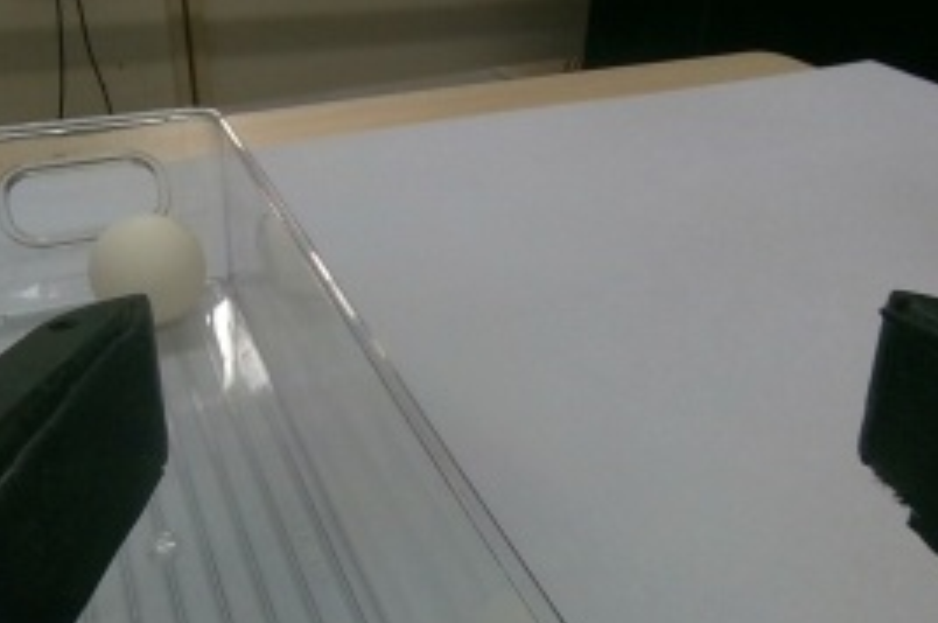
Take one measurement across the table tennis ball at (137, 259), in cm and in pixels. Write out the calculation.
Real size ≈ 3.8 cm
Opposite edges: (100, 242), (201, 289)
Size in the image = √((201 − 100)² + (289 − 242)²) = 111 px
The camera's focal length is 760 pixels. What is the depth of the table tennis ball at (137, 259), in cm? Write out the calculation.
Distance from the camera = focal length × real size ÷ size in the image = 760 × 3.8 ÷ 111 = 26.0 cm
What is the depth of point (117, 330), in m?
0.075
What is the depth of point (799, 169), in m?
0.442
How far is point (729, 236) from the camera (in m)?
0.369
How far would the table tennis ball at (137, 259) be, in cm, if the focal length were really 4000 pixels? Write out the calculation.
Distance from the camera = focal length × real size ÷ size in the image = 4000 × 3.8 ÷ 111 = 136.9 cm
